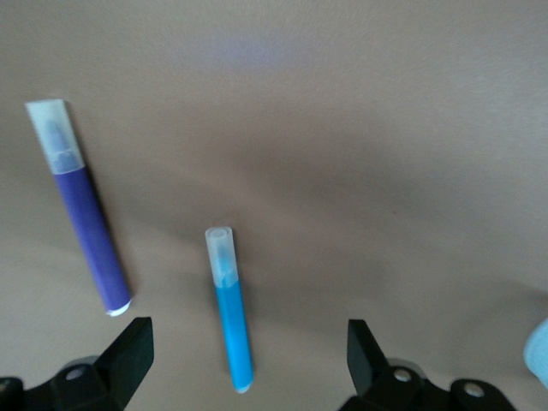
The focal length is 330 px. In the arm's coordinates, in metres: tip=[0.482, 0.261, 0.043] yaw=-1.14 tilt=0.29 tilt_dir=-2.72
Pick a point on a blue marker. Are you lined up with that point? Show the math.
Blue marker: pixel (48, 115)
Where the gripper would land: (258, 270)
Offset right in the picture ≈ -0.099 m
Offset up in the picture ≈ 0.097 m
Picture right, in the arm's axes = (cos(yaw), sin(yaw)) = (cos(-1.14), sin(-1.14)) = (0.418, -0.909)
Picture up, in the arm's axes = (-sin(yaw), cos(yaw)) = (0.909, 0.418)
Move = offset right × picture right + offset up × picture up = -0.099 × (0.418, -0.909) + 0.097 × (0.909, 0.418) = (0.047, 0.131) m
Target = tip + move = (0.482, 0.261) + (0.047, 0.131) = (0.529, 0.392) m
Distance to move = √(0.047² + 0.131²) = 0.139 m
Lined up (within 0.02 m)? 0.139 ≥ 0.02, so no
